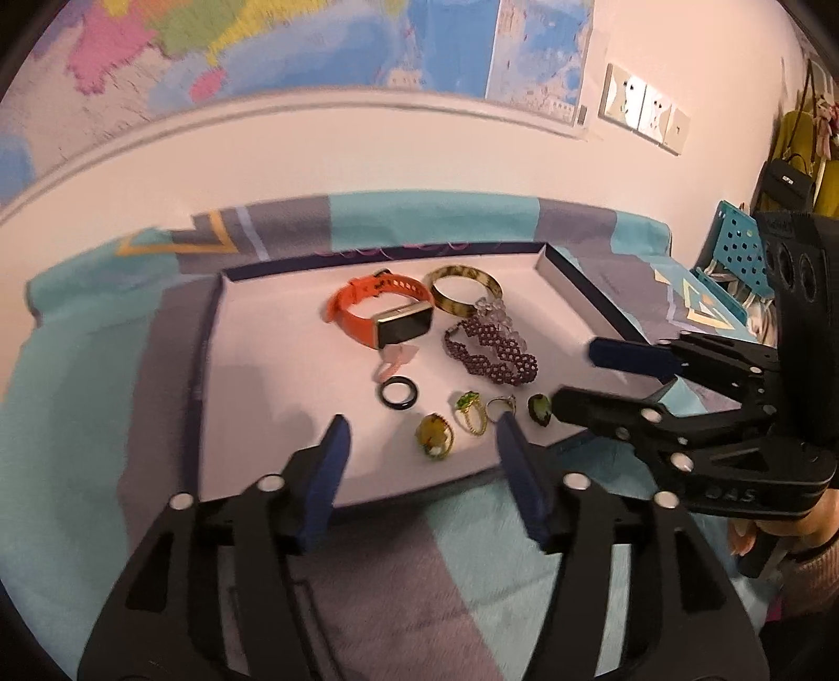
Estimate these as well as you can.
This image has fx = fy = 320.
I'd like to know the width of the orange-strapped smartwatch at 391,327. 6.9 centimetres
Depth to the orange-strapped smartwatch at 391,327, please. 20.0 centimetres
